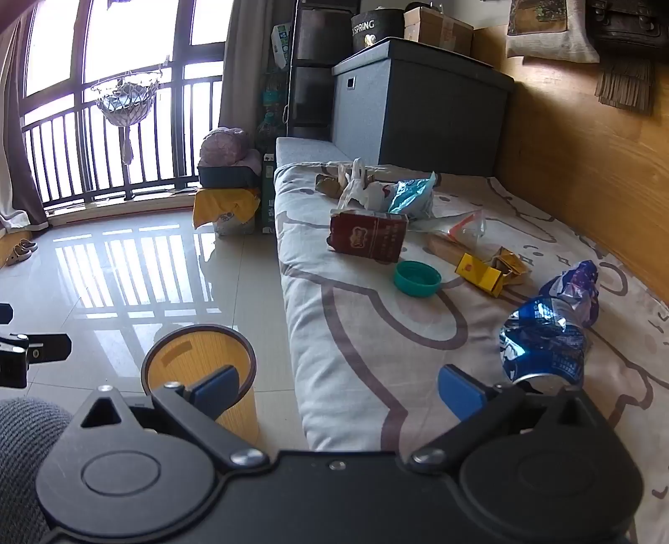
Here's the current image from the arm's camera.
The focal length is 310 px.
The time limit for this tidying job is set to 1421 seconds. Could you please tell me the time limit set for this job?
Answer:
1421 seconds
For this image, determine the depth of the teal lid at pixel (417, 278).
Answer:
~32.8 centimetres
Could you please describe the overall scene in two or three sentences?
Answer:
This is a bright indoor room with large windows, a railing and a glossy tiled floor. A bed or similar surface with a patterned light cover has assorted packaging scattered on it, and a large dark storage box stands at its far end. A round bin sits on the floor beside it, and part of a gripper is visible in the foreground.
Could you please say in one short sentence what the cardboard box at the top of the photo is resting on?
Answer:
The cardboard box is on top of the large dark grey storage box.
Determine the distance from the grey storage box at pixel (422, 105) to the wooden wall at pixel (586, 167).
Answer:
~40.3 centimetres
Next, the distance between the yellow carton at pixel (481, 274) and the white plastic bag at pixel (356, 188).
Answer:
~24.2 centimetres
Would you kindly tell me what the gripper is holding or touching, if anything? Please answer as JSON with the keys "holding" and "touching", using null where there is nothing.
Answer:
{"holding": null, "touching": null}
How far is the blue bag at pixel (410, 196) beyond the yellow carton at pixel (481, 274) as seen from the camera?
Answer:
~9.9 centimetres
